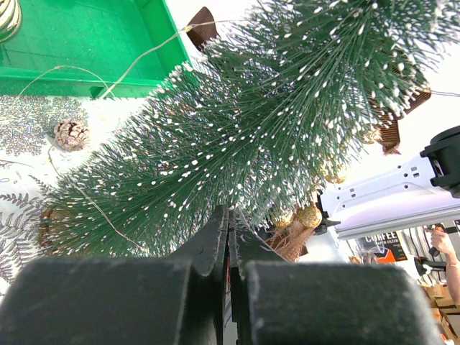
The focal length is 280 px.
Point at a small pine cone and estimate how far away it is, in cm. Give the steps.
Position in the image: (70, 134)
Edge pixels: (71, 119), (71, 151)
Size in the image = 151 − 119 = 32 px
Actual size ≈ 4.1 cm
Depth = focal length × actual size / size in the image = 280 × 4.1 / 32 = 35.9 cm
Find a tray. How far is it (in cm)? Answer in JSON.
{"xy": [86, 43], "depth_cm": 42.2}
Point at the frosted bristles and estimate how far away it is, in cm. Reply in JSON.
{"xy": [237, 129], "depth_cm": 16.2}
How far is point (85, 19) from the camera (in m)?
0.436
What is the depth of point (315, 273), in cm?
3.5
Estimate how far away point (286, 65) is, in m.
0.148
